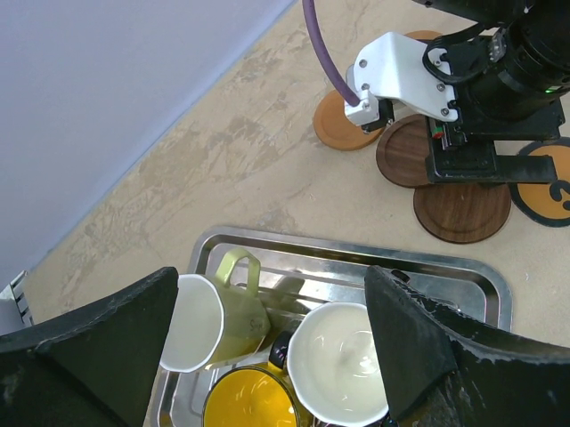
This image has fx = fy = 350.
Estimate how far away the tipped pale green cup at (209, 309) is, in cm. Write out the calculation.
Actual size ≈ 8.3 cm
Edge pixels: (203, 274), (219, 367)
Size in the image = √((219 - 203)² + (367 - 274)²) = 94 px
Depth = focal length × actual size / size in the image = 350 × 8.3 / 94 = 30.9 cm
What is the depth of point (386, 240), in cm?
36.9
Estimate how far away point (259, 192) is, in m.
0.44
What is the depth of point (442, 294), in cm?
33.6
